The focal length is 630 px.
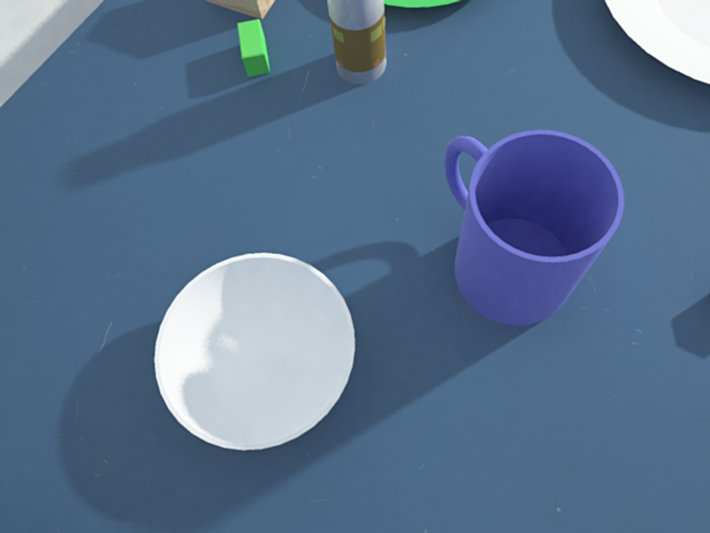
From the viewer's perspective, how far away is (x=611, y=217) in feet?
1.179

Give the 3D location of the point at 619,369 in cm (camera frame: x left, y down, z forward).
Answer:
(-18.0, 7.1, 42.7)

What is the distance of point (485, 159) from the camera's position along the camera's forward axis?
0.368 meters

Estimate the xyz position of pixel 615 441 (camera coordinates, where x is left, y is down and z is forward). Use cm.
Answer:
(-17.0, 11.4, 40.9)

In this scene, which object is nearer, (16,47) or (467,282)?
(467,282)

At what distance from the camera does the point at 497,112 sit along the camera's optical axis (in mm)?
515

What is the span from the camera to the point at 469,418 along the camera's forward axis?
16.58 inches

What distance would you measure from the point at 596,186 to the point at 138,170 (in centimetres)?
35.5

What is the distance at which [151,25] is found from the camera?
22.79 inches

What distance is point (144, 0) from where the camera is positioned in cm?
59.2

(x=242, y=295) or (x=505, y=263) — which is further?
(x=242, y=295)

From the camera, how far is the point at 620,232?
466 mm

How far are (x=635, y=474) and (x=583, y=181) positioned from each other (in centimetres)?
19.0

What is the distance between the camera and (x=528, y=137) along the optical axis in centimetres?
37.4

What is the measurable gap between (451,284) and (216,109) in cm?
25.2

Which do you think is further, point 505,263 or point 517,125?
point 517,125

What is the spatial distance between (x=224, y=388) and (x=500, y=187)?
23.5 cm
